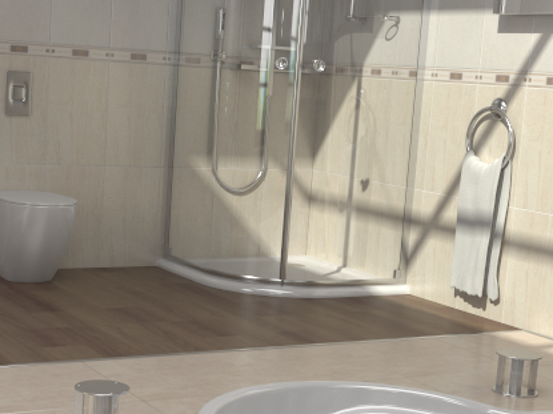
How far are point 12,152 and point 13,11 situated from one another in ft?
2.11

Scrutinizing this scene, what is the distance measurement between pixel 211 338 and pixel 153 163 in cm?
166

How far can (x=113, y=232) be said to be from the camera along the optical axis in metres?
5.80

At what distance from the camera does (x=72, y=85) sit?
5591 mm

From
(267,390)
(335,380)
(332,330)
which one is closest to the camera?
(267,390)

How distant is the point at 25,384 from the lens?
11.8ft

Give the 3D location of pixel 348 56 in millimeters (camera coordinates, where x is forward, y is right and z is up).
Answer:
(5344, 318, 670)

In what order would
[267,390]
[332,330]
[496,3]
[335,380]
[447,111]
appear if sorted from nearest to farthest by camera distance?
[267,390], [335,380], [332,330], [496,3], [447,111]

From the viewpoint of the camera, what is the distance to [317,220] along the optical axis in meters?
5.39

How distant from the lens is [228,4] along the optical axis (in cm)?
541

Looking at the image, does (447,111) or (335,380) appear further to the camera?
(447,111)

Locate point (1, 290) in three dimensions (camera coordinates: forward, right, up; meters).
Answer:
(5.03, -1.18, -0.36)

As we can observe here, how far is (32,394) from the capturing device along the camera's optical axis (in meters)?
3.49

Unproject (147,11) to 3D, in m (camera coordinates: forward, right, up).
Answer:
(5.74, -0.63, 0.94)

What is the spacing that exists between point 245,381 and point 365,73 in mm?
2018

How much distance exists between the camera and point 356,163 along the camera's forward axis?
544 cm

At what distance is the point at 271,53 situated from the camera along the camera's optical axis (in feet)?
17.4

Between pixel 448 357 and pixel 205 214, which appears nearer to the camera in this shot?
pixel 448 357

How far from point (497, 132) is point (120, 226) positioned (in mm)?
1887

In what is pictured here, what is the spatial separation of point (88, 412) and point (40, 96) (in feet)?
8.82

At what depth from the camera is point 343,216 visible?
544cm

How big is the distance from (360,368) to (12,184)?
7.07ft

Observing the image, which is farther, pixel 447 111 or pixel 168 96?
pixel 168 96
